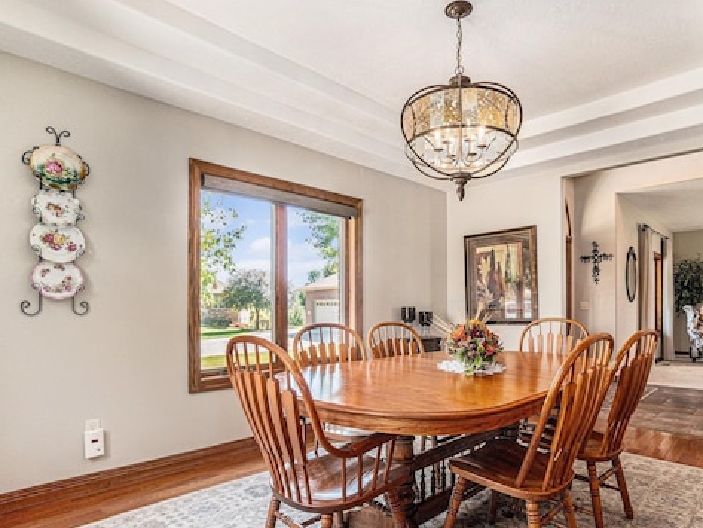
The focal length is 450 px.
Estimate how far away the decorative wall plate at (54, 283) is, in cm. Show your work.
Endpoints: (31, 279), (84, 279)
Real span: about 30.0 cm
Span in pixels = 84 - 31 = 53 px
Distance = focal length * real span / span in pixels = 450 * 30.0 / 53 = 254.7 cm
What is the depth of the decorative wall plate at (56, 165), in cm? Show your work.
Endpoints: (28, 168), (89, 168)
Real span: about 33.3 cm
Span in pixels = 89 - 28 = 61 px
Distance = focal length * real span / span in pixels = 450 * 33.3 / 61 = 245.7 cm
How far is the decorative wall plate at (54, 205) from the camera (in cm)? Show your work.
Endpoints: (32, 207), (81, 207)
Real span: about 27.4 cm
Span in pixels = 81 - 32 = 49 px
Distance = focal length * real span / span in pixels = 450 * 27.4 / 49 = 251.6 cm
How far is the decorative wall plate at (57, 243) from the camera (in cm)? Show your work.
Endpoints: (28, 243), (85, 243)
Real span: about 31.6 cm
Span in pixels = 85 - 28 = 57 px
Distance = focal length * real span / span in pixels = 450 * 31.6 / 57 = 249.5 cm
